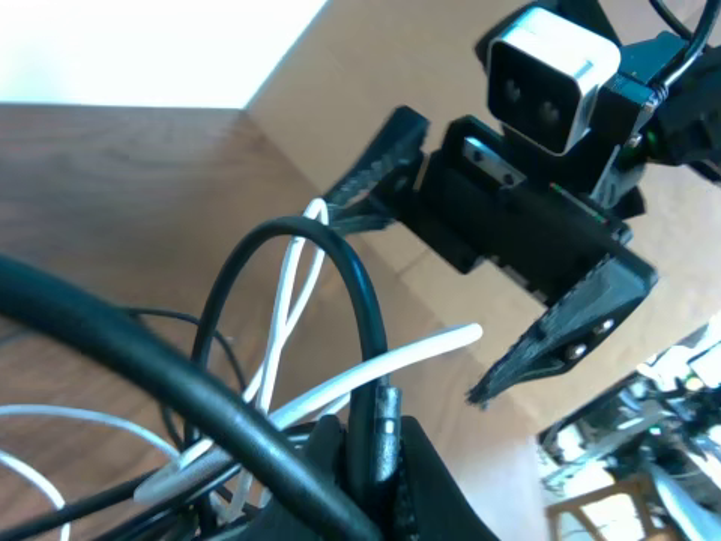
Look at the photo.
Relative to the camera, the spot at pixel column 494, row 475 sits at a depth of twenty-seven inches.
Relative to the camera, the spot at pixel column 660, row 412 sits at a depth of eighty-eight inches.
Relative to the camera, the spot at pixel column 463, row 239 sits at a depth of ten inches.
